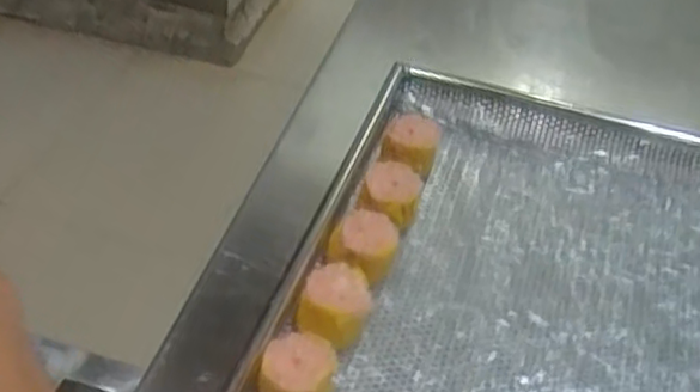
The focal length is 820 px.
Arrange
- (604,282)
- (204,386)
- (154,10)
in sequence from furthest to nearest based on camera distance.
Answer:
(154,10)
(604,282)
(204,386)

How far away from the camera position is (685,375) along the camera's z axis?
444 millimetres

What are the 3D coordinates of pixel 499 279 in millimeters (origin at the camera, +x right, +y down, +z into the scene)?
(91, 50, 492)

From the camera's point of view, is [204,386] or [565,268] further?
[565,268]

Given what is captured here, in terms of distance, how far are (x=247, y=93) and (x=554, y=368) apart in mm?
1626

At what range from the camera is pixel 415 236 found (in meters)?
0.51

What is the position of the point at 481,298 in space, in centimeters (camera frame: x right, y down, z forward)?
(7.8, 6.0, 47.9)

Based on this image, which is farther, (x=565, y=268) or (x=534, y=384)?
(x=565, y=268)

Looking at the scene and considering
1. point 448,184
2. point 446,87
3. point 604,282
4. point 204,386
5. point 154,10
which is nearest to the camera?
point 204,386

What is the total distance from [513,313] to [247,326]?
153 millimetres

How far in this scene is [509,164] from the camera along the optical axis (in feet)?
1.86

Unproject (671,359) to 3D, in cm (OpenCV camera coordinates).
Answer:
(18.0, 9.1, 45.1)

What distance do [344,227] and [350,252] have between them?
0.02 metres

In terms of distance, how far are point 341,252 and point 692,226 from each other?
237mm

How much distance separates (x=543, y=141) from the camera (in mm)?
591

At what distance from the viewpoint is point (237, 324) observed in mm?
459

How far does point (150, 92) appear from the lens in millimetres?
2033

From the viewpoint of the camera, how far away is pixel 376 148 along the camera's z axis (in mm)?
540

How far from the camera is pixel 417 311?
1.543 ft

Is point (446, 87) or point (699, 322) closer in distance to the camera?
point (699, 322)

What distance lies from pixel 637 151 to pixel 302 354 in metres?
0.30

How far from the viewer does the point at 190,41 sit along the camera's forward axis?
2.00 metres

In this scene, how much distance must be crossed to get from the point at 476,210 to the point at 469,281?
0.202 ft
